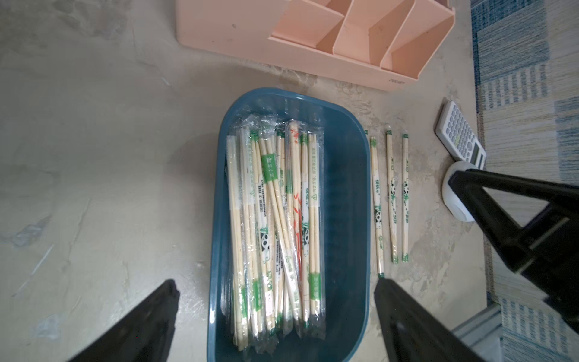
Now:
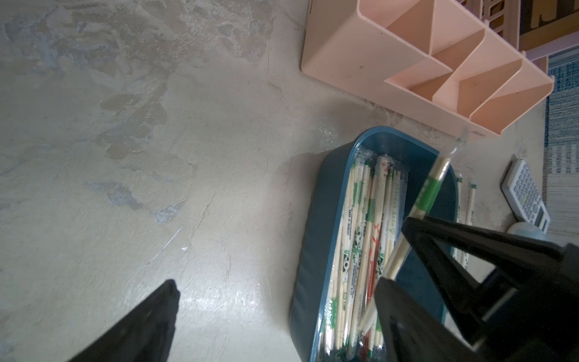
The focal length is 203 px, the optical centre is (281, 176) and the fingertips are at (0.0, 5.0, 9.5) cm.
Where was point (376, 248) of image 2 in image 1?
[299, 219]
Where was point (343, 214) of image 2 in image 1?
[251, 191]
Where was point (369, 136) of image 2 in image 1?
[256, 102]
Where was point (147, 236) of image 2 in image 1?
[4, 266]
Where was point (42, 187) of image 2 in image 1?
out of view
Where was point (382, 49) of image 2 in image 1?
[243, 2]
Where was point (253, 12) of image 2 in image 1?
out of view
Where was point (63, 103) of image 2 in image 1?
out of view
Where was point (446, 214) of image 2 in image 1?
[362, 169]
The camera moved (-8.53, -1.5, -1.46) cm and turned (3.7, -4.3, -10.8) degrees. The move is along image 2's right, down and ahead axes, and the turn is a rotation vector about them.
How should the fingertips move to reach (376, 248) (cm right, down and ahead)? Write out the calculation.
Match in image 1: (299, 219)
Lens distortion: small
Without the rotation = (299, 219) rotated by (-3.7, 4.3, 10.8) degrees = (305, 237)
Shift in x = 305 - 376 = -71 px
Pixels from centre = 305 - 281 = 24 px
Depth = (focal length * move right - pixels from centre * move ahead) / shift = (203 * (-8.53) - 24 * (-1.46)) / (-71) = (-1731.59 - (-35.04)) / (-71) = -1696.55 / (-71) = 23.9 cm
Right of the camera ~ 11.3 cm
Down from the camera ~ 8.1 cm
From the fingertips = (right, down, depth) - fingertips = (11.3, 8.1, 23.9) - (0.0, 5.0, 9.5) = (11.3, 3.1, 14.4) cm
Between the fingers? no
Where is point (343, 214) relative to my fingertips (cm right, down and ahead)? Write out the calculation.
Match in image 1: (251, 191)
Lens distortion: small
Without the rotation = (251, 191) rotated by (-3.7, 4.3, 10.8) degrees = (263, 200)
Shift in x = 263 - 343 = -80 px
Pixels from centre = 263 - 281 = -18 px
Depth = (focal length * move right - pixels from centre * move ahead) / shift = (203 * (-8.53) - (-18) * (-1.46)) / (-80) = (-1731.59 - 26.28) / (-80) = -1757.87 / (-80) = 22.0 cm
Right of the camera ~ 6.8 cm
Down from the camera ~ 3.9 cm
From the fingertips = (right, down, depth) - fingertips = (6.8, 3.9, 22.0) - (0.0, 5.0, 9.5) = (6.8, -1.1, 12.5) cm
Between the fingers? no
